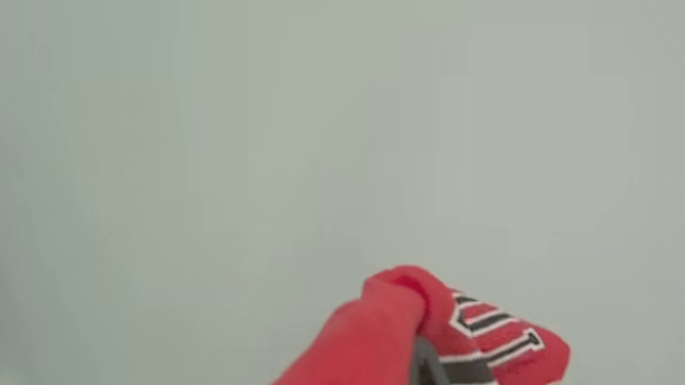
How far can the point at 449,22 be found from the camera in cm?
51.8

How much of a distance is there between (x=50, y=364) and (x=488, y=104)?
73.1 cm

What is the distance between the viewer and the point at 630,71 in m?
0.450

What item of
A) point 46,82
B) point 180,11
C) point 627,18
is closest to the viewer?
point 627,18

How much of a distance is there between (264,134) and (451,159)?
203 millimetres

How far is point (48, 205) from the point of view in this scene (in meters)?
0.798

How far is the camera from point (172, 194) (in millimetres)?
692

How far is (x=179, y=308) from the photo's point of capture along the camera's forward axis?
70.8 centimetres

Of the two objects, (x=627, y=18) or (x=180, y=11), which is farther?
(x=180, y=11)

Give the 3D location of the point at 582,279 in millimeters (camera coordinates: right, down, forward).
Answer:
(207, 73, 475)

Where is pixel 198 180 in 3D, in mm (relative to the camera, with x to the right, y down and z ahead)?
(-160, -11, 670)

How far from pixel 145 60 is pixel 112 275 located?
0.270 meters

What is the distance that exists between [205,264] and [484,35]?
1.286 feet

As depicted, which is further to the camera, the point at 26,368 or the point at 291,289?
the point at 26,368

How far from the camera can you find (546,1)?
0.478 m

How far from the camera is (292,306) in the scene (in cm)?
62.7

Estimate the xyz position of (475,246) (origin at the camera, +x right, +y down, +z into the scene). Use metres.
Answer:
(0.121, 0.049, 0.521)

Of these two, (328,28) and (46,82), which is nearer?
(328,28)

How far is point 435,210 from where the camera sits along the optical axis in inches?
21.13

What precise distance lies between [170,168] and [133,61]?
12.2cm

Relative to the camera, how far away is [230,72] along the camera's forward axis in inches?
24.95

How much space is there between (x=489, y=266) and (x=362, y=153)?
16.3 centimetres

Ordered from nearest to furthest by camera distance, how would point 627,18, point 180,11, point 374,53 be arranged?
point 627,18, point 374,53, point 180,11
